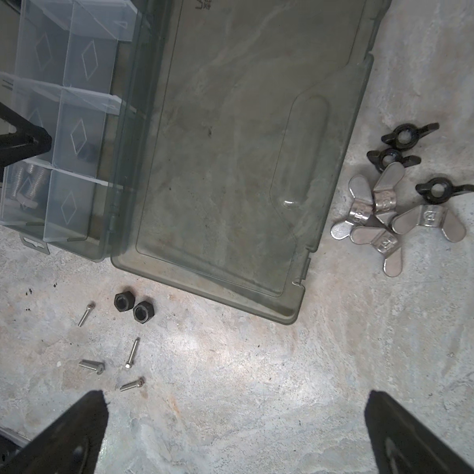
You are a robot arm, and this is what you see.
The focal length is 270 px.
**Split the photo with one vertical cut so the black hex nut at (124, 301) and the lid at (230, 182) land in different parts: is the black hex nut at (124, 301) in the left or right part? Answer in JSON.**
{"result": "left"}

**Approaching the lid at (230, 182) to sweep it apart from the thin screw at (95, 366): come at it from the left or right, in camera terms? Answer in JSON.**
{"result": "left"}

